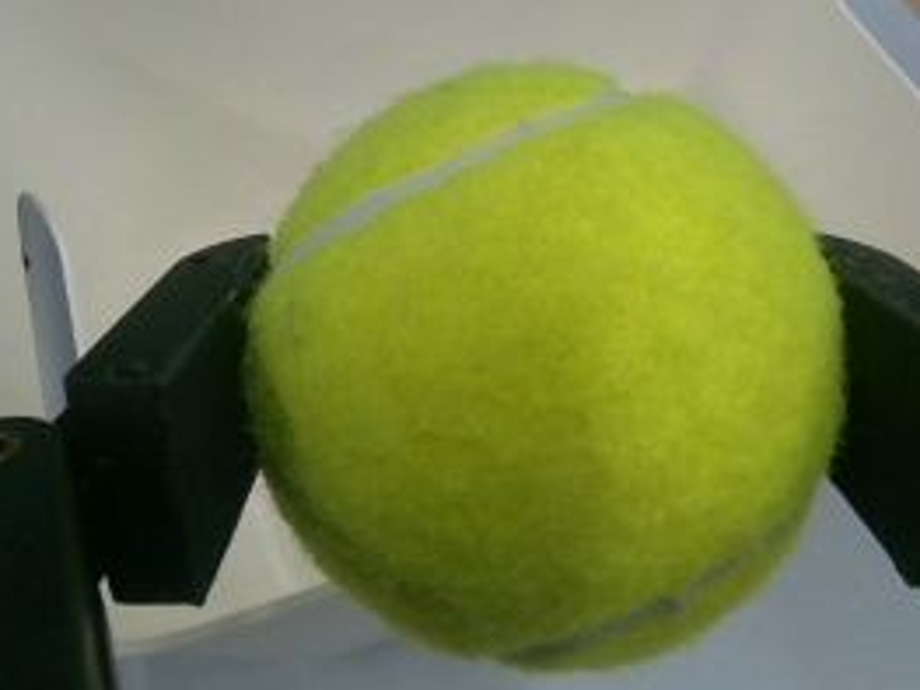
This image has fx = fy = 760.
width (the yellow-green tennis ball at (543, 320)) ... 6.4 centimetres.
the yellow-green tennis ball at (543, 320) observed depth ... 6.9 centimetres.
